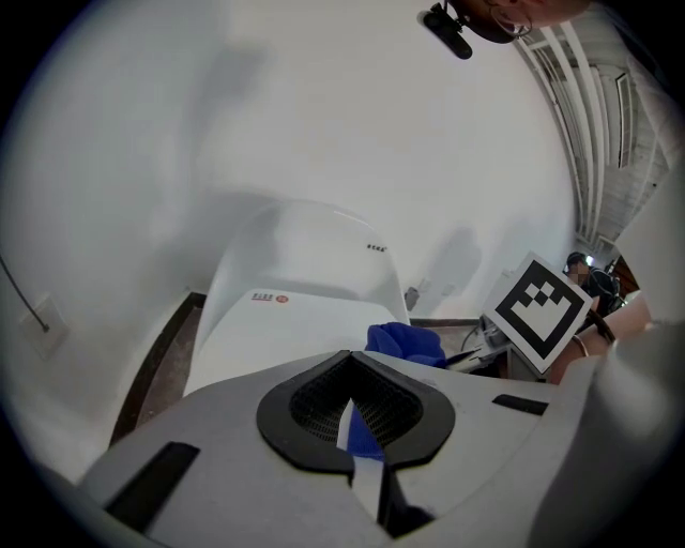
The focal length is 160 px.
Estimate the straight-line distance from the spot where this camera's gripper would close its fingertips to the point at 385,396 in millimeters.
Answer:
43

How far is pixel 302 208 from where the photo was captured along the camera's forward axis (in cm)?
31.6

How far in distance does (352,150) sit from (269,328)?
0.627 meters

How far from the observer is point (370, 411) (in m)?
0.079

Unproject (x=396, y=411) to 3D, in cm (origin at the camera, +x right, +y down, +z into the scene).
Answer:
(2.5, 6.7, 6.2)

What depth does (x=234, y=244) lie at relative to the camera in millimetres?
258

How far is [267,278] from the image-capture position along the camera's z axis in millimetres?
321

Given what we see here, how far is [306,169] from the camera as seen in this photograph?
0.513 m

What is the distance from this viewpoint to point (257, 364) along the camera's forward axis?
0.178 m

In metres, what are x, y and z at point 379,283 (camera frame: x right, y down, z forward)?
(0.087, 0.025, 0.412)

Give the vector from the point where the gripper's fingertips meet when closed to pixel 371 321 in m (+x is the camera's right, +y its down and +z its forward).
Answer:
(0.045, 0.045, 0.210)

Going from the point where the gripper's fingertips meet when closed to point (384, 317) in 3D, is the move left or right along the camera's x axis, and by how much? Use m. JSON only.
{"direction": "right", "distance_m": 0.079}

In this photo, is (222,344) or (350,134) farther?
(350,134)

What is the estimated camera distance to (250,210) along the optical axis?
1.742 feet

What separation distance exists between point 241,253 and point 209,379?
21.4cm

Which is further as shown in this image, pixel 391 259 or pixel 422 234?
pixel 422 234

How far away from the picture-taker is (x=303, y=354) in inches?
8.41

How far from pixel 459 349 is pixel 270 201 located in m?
1.541

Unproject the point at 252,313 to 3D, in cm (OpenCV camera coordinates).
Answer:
(-15.2, 6.5, 23.7)

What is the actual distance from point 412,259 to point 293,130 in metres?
0.782

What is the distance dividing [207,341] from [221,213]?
53.9 cm

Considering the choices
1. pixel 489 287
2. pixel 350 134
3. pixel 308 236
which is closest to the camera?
pixel 308 236

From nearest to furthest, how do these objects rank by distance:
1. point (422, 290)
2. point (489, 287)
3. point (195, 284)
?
point (195, 284) → point (422, 290) → point (489, 287)

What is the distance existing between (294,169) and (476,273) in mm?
1349

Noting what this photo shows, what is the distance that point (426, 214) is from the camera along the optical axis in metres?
0.714

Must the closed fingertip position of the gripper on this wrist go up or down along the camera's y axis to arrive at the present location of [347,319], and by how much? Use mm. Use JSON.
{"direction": "down", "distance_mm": 35}

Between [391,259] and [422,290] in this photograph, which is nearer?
[391,259]
